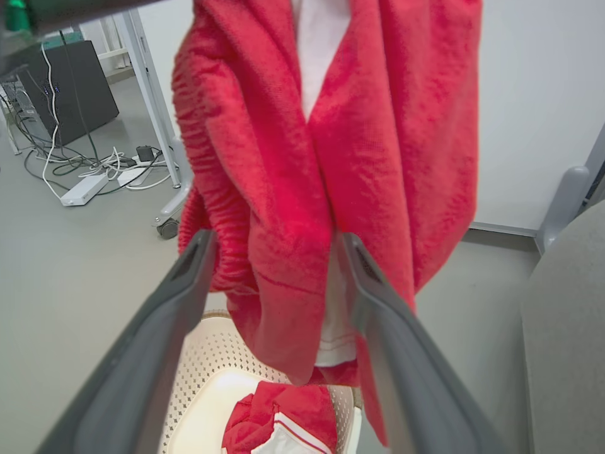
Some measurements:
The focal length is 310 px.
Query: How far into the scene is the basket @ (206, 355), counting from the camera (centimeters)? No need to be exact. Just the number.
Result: 52
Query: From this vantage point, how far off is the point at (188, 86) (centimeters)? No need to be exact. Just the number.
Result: 9
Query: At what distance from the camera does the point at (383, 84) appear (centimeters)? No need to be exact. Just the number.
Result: 9
